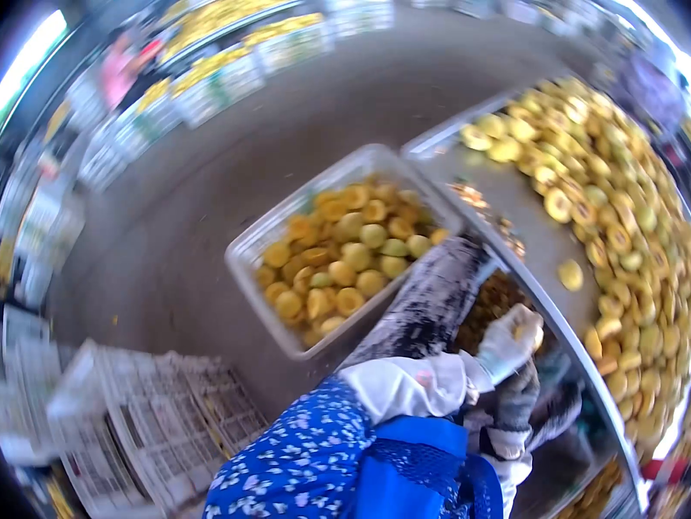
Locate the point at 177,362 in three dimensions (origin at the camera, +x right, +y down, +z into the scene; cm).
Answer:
(-43.7, 25.9, 54.4)

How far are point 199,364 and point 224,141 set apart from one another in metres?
1.076

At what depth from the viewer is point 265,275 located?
676mm

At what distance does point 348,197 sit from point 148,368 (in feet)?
2.142

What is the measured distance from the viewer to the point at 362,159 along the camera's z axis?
2.358 feet

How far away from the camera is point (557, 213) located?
0.424 m

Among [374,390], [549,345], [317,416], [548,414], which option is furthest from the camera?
[549,345]

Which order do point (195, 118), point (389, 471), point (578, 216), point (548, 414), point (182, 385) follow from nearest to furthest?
1. point (389, 471)
2. point (548, 414)
3. point (578, 216)
4. point (182, 385)
5. point (195, 118)

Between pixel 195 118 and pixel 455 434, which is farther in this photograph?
pixel 195 118

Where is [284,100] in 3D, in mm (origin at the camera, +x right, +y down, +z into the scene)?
(-352, -895, 1279)

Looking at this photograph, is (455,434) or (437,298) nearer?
(455,434)

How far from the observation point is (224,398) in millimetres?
626

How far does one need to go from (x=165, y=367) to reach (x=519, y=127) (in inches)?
40.12

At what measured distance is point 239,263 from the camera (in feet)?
2.077

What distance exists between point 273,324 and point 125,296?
3.037 ft

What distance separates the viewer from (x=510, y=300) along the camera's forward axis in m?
0.644

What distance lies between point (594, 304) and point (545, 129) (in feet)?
1.423

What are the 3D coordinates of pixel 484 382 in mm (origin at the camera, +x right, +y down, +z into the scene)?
(181, 160, 285)

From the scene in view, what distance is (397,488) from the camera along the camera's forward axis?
0.146 m

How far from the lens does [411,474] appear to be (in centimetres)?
16.9

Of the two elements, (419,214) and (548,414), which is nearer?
(548,414)

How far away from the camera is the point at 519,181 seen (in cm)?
48.6

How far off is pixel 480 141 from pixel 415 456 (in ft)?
1.878
